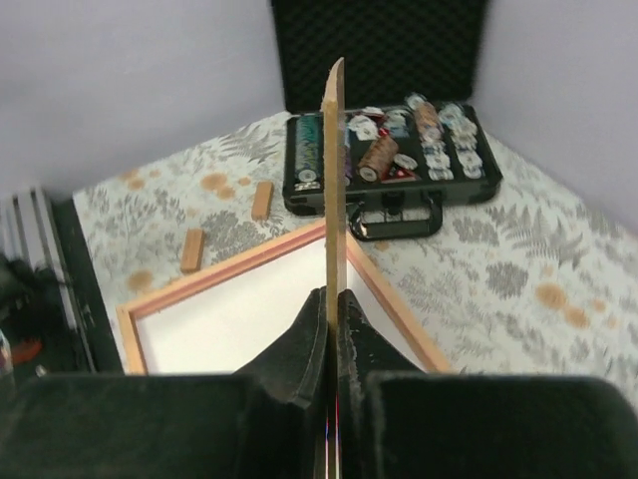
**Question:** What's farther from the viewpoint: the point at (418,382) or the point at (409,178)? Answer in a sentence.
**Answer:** My answer is the point at (409,178).

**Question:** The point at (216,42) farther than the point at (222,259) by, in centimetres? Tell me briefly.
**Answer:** 13.7 cm.

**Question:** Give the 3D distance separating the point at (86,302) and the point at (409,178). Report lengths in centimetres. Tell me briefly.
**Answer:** Best guess: 50.7 cm.

